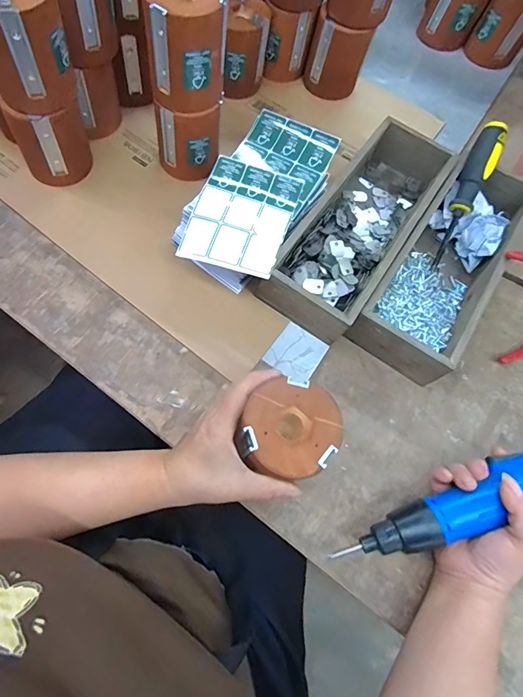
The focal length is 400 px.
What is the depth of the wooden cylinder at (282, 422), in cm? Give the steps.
Edges: (235, 430), (343, 430)
True span ≈ 8.9 cm
Span in the image = 343 - 235 = 108 px
Distance from the camera = focal length × true span / span in the image = 400 × 8.9 / 108 = 33.0 cm
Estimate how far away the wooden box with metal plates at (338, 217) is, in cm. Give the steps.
Edges: (427, 139), (288, 320)
True span ≈ 27.1 cm
Span in the image = √((427 - 288)² + (320 - 139)²) = 228 px
Distance from the camera = focal length × true span / span in the image = 400 × 27.1 / 228 = 47.5 cm
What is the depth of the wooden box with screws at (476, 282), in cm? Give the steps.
Edges: (513, 176), (389, 365)
True span ≈ 26.0 cm
Span in the image = √((513 - 389)² + (365 - 176)²) = 226 px
Distance from the camera = focal length × true span / span in the image = 400 × 26.0 / 226 = 46.0 cm
